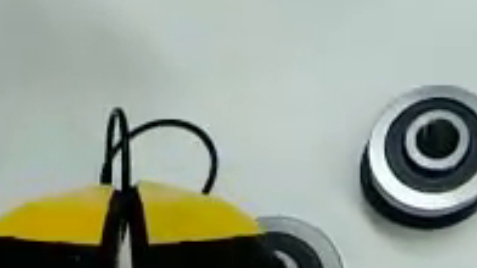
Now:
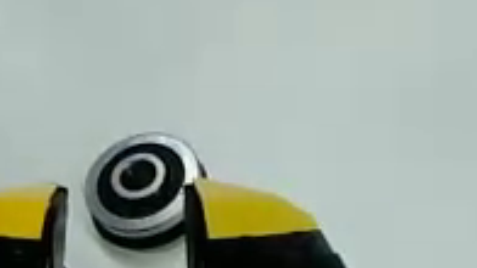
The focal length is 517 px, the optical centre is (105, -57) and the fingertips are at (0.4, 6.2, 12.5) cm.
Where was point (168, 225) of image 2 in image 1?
[467, 201]
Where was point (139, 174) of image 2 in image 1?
[437, 138]
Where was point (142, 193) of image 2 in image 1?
[442, 163]
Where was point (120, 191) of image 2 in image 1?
[416, 157]
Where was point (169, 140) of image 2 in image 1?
[466, 99]
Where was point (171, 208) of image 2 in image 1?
[473, 183]
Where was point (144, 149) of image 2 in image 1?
[444, 107]
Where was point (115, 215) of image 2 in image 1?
[404, 186]
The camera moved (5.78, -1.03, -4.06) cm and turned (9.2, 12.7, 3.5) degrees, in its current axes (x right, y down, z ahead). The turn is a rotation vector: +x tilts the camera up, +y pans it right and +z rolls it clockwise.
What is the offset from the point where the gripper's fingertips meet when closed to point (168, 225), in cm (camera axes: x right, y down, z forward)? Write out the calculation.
In image 1: (467, 201)
Lens distortion: too large to triangulate
Depth ≈ 14.8 cm
Right of the camera ≈ 2.0 cm
Down from the camera ≈ 9.1 cm
From the fingertips = (right, down, depth) - fingertips = (2.0, 9.1, 14.8) - (0.4, 6.2, 12.5) = (1.6, 2.9, 2.3) cm
If I closed now, would that point be between the fingertips? no
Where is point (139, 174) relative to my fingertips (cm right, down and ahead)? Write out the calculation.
In image 1: (437, 138)
Lens distortion: too large to triangulate
Depth ≈ 16.4 cm
Right of the camera ≈ 1.2 cm
Down from the camera ≈ 7.9 cm
From the fingertips = (right, down, depth) - fingertips = (1.2, 7.9, 16.4) - (0.4, 6.2, 12.5) = (0.8, 1.7, 3.9) cm
If I closed now, would that point be between the fingertips? no
